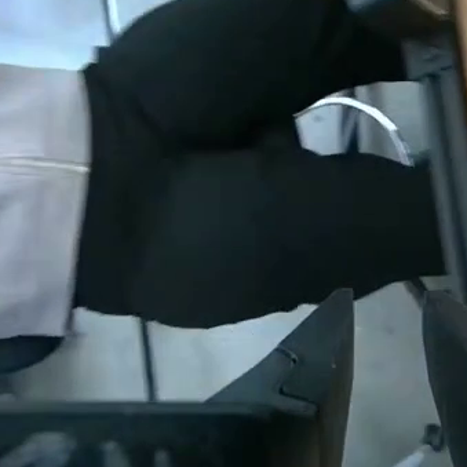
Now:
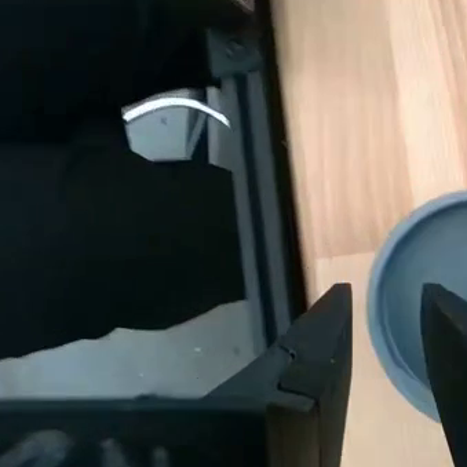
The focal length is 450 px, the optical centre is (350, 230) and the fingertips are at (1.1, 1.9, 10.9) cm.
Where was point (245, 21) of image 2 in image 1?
[441, 27]
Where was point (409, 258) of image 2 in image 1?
out of view
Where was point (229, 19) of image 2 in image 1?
[422, 26]
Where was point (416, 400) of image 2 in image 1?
out of view
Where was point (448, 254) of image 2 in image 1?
out of view
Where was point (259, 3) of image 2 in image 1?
[450, 7]
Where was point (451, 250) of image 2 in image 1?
out of view
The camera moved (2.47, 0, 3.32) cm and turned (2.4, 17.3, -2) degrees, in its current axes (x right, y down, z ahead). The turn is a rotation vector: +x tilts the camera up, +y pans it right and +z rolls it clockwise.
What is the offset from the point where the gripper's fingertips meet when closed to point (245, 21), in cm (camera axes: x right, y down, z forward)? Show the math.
Same point in image 1: (441, 27)
Lens distortion: small
Corrected for the turn = (441, 27) rotated by (-2.4, -17.3, 2) degrees = (310, 53)
Disparity in x = 310 - 245 = 65 px
Pixels from centre = 310 - 350 = -40 px
Depth = (focal length · move right - pixels from centre · move ahead) / disparity = (450 · 2.47 - (-40) · 3.32) / 65 = (1111.5 - (-132.8)) / 65 = 1244.3 / 65 = 19.1 cm
Right of the camera = (x - centre x) · depth / focal length = (245 - 350) · 19.1 / 450 = -4.5 cm
Down from the camera = (y - centre y) · depth / focal length = (21 - 230) · 19.1 / 450 = -8.9 cm
Offset = (right, down, depth) - fingertips = (-4.5, -8.9, 19.1) - (1.1, 1.9, 10.9) = (-5.6, -10.8, 8.2) cm
Would the fingertips close on that exact spot? no
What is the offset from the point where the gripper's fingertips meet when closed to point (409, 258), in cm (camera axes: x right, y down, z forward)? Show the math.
Same point in image 1: out of view, so can't triangulate
Depth by eye ≈ 12.0 cm
Right of the camera = (x - centre x) · depth / focal length = (409 - 350) · 12.0 / 450 = 1.6 cm
Down from the camera = (y - centre y) · depth / focal length = (258 - 230) · 12.0 / 450 = 0.7 cm
Offset = (right, down, depth) - fingertips = (1.6, 0.7, 12.0) - (1.1, 1.9, 10.9) = (0.5, -1.2, 1.1) cm
Would the fingertips close on that exact spot? maybe
